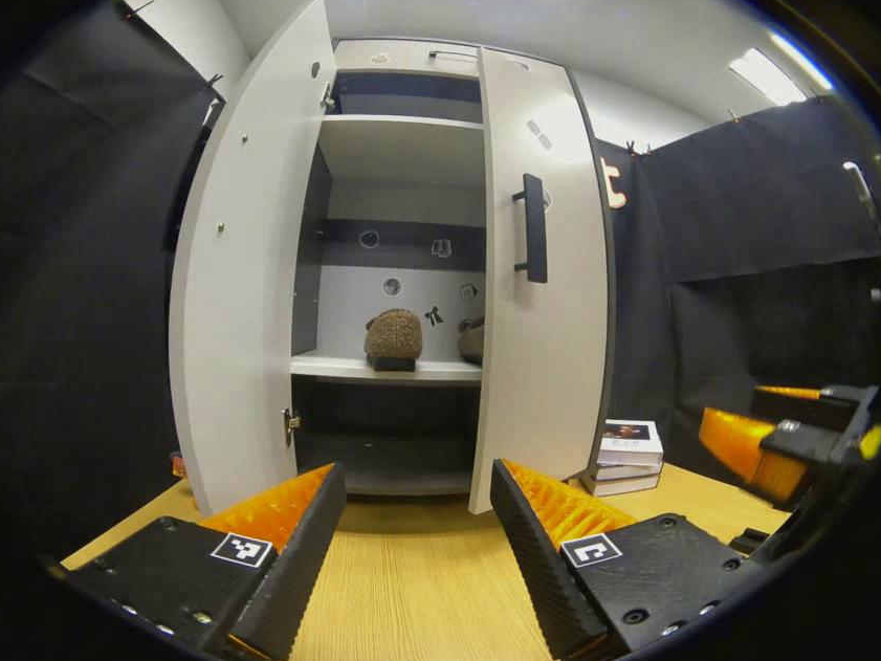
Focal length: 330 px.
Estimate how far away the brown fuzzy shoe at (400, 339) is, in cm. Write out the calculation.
Real size ~ 7.4 cm
Edge pixels: (365, 339), (421, 339)
Size in pixels = 421 - 365 = 56 px
Depth = focal length * real size / size in pixels = 330 * 7.4 / 56 = 43.6 cm
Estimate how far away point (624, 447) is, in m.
0.509
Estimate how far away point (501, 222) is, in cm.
32.4
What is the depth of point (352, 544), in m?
0.408
